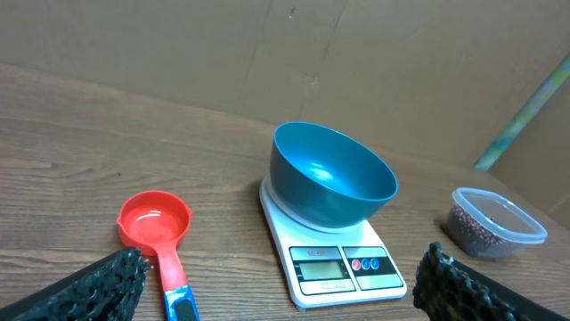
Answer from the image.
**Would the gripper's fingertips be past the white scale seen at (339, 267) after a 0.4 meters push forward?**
Yes.

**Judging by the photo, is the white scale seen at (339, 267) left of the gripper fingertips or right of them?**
right

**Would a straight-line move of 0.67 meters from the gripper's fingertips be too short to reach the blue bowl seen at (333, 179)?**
No.

